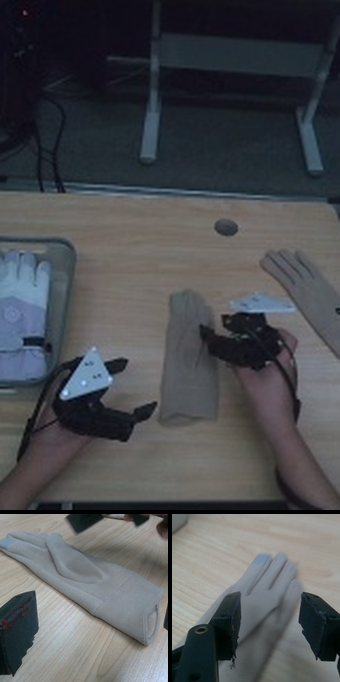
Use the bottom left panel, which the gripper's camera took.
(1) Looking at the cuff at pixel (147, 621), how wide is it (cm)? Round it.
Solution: My estimate is 5 centimetres.
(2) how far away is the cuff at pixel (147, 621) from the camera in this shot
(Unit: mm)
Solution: Close to 153 millimetres.
